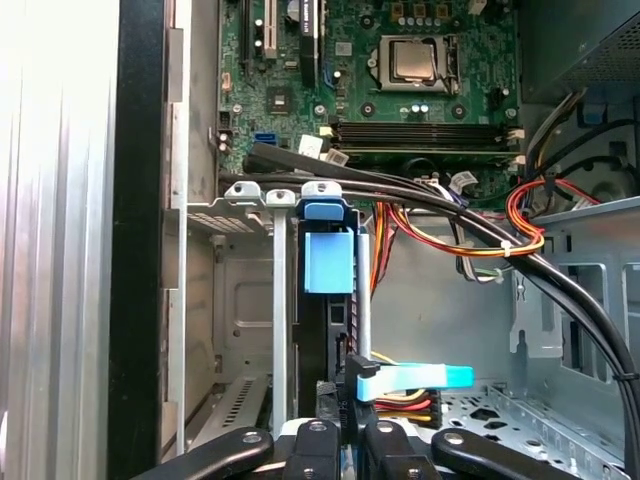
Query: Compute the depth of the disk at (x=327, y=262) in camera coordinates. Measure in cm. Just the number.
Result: 16.9
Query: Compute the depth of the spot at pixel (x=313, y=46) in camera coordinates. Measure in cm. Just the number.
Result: 25.1
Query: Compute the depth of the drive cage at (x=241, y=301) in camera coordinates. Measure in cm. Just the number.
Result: 31.9
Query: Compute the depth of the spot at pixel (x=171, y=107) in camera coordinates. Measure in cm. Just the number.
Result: 16.0
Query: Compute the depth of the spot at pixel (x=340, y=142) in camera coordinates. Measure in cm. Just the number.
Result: 30.8
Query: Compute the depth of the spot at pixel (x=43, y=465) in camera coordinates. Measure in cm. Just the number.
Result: 31.1
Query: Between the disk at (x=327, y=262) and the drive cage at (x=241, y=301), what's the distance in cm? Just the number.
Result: 16.8
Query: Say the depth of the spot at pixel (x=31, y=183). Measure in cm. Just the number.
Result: 32.4
